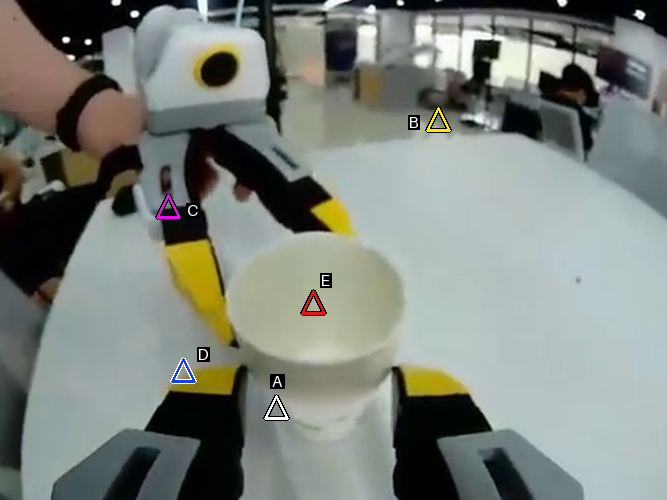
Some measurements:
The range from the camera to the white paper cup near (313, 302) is 12.5 cm.
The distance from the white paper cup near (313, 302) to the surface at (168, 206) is 8.3 cm.
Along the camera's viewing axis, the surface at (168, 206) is 12.9 cm out.
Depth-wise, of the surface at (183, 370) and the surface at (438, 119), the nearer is the surface at (183, 370).
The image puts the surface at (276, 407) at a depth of 18.3 cm.
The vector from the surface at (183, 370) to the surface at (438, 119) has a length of 509.3 cm.
